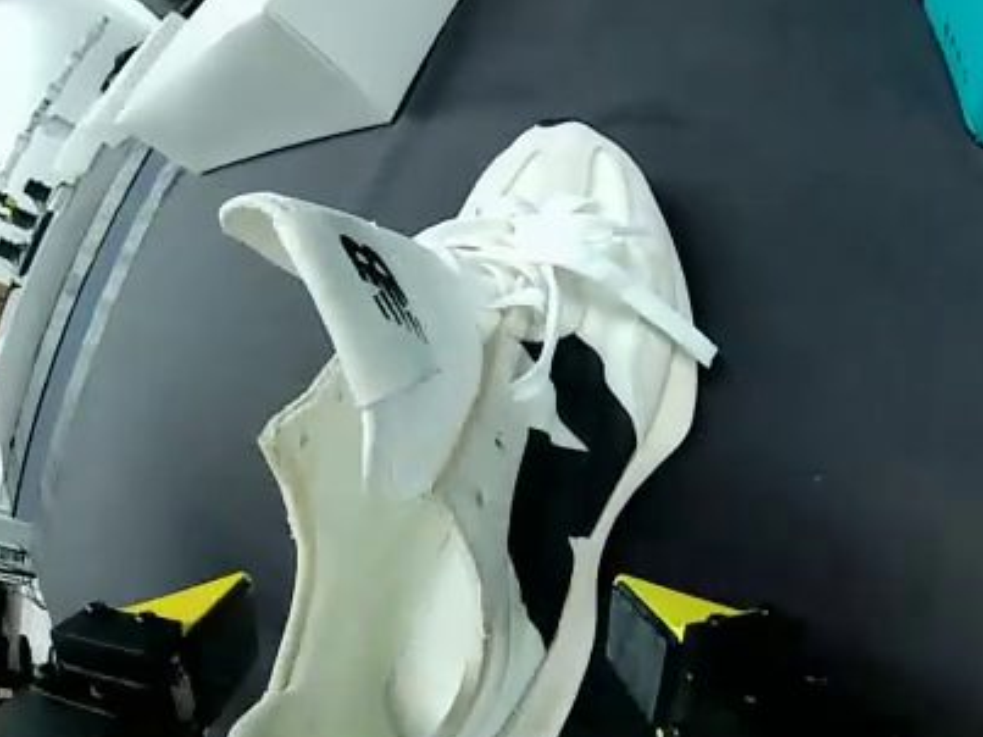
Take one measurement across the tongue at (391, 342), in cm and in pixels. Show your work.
True size ≈ 5.7 cm
Edges: (315, 206), (451, 449)
Size in the image = √((451 - 315)² + (449 - 206)²) = 278 px
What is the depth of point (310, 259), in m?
0.081
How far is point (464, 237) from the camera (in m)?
0.156
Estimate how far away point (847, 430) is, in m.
0.147
